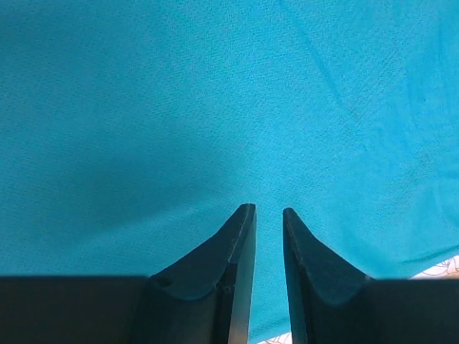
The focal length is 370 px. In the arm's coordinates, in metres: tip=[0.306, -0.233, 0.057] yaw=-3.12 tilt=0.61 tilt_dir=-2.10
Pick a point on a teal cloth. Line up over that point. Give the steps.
Teal cloth: pixel (384, 87)
Where the gripper would land: (241, 180)
Gap right in the picture ~ 0.075 m
Gap up in the picture ~ 0.041 m
Picture right, in the arm's axes = (cos(yaw), sin(yaw)) = (cos(-3.12), sin(-3.12)) = (-1.000, -0.022)
Picture up, in the arm's axes = (-sin(yaw), cos(yaw)) = (0.022, -1.000)
Move = gap right * picture right + gap up * picture up = 0.075 * (-1.000, -0.022) + 0.041 * (0.022, -1.000) = (-0.074, -0.043) m
Target = tip + move = (0.306, -0.233) + (-0.074, -0.043) = (0.232, -0.276) m
Distance to move = sqrt((-0.074)**2 + (-0.043)**2) = 0.086 m
Lined up to begin with (within 0.02 m)? 0.086 >= 0.02, so no
